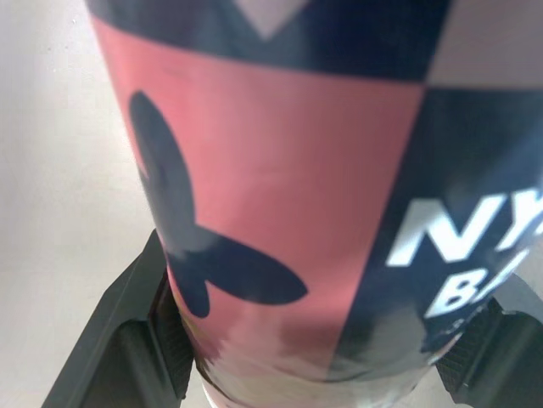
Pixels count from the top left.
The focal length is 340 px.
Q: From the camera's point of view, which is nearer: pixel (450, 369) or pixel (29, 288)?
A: Pixel (450, 369) is in front.
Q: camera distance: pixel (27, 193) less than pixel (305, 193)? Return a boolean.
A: false
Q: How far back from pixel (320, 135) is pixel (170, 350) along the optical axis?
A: Roughly 2.4 cm farther from the camera.
